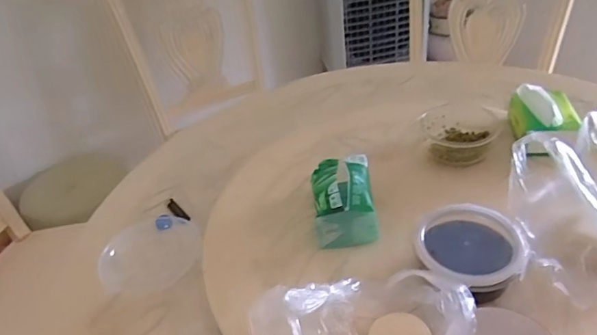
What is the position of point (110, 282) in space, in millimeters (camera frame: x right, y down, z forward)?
(-310, 190, 796)

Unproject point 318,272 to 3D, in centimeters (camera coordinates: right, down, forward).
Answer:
(3.0, 16.0, 73.4)

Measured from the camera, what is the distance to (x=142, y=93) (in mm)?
1714

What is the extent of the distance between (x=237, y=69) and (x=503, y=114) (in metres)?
1.080

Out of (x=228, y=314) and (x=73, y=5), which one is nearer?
(x=228, y=314)

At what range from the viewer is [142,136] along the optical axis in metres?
1.768

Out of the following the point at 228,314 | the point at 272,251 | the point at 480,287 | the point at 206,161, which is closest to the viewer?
the point at 480,287

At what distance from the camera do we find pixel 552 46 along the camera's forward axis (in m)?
1.502

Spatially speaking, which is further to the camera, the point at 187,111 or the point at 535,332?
the point at 187,111

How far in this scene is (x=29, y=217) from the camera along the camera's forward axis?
1.680 meters

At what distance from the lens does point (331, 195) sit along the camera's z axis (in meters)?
0.755

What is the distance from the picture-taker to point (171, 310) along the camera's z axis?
2.410 feet

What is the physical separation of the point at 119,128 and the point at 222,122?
0.685 metres

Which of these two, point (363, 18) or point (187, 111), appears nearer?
point (187, 111)

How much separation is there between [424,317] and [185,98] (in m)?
1.387

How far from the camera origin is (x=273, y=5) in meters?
2.394

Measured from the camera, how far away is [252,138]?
3.666ft

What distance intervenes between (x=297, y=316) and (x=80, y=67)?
4.699ft

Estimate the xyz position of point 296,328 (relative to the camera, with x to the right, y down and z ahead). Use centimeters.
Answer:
(-0.2, 17.9, 53.4)

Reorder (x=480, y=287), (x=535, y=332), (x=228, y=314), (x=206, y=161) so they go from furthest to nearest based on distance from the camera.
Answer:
(x=206, y=161) > (x=228, y=314) > (x=480, y=287) > (x=535, y=332)

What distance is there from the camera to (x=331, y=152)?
955 millimetres

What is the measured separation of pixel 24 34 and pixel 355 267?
55.10 inches

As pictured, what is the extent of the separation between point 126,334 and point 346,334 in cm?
34.1
